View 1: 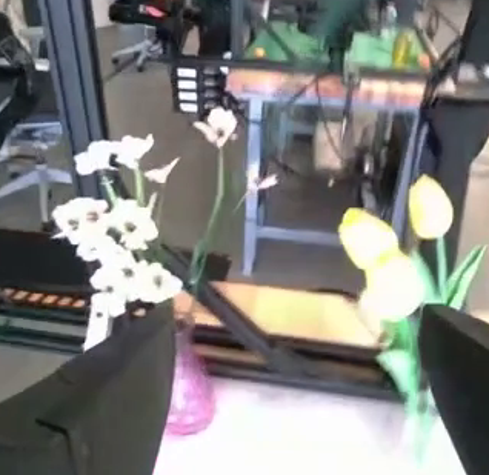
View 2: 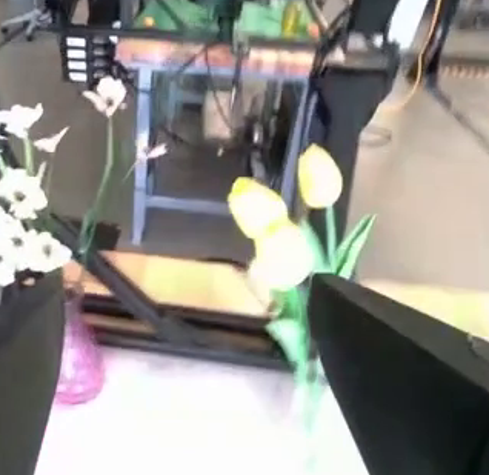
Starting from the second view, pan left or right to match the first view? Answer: left
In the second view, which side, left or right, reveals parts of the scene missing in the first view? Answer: right
